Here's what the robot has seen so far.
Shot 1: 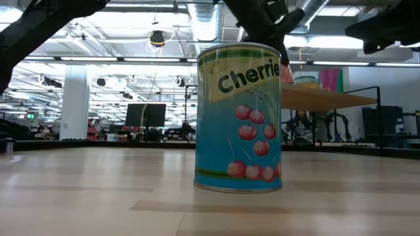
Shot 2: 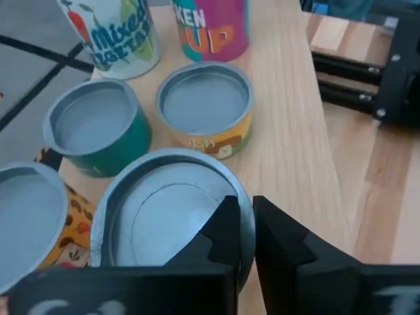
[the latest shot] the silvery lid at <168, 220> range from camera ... 11.2 cm
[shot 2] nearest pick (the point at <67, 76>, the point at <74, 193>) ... the point at <74, 193>
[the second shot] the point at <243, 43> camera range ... 24.0 cm
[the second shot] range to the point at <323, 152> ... 18.6 cm
